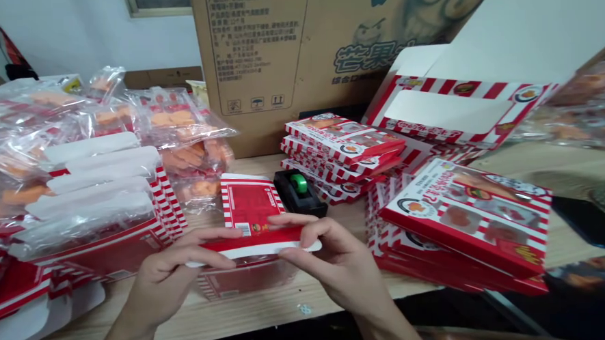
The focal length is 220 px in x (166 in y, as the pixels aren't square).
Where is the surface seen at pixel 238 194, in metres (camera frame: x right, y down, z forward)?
(-0.131, 0.070, 0.443)

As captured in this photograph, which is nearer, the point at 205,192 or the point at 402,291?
the point at 402,291

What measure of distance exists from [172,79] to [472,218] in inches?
84.28

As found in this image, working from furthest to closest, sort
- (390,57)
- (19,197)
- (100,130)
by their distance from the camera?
(390,57) → (100,130) → (19,197)

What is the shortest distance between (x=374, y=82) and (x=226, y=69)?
0.38m

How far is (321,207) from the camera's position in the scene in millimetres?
449

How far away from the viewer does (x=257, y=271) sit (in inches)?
13.74

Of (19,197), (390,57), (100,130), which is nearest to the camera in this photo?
(19,197)

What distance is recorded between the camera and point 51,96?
319 mm

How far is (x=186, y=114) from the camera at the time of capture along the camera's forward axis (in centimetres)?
40.6

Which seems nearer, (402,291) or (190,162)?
(402,291)

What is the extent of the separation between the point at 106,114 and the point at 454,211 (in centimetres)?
61.3

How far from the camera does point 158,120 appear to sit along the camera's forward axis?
1.177ft

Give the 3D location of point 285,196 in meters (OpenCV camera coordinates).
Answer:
(-0.037, 0.076, 0.482)

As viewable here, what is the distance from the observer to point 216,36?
0.36m

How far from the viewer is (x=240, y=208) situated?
0.42 m

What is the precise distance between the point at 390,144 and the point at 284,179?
0.21 m

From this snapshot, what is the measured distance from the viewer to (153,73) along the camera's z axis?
1.56 m

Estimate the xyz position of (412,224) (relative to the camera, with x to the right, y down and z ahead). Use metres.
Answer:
(0.121, 0.086, 0.316)

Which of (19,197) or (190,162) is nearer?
(19,197)

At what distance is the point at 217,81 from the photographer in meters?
0.42

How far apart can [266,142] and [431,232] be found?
1.506 feet

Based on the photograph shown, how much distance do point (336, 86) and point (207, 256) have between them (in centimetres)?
57.5
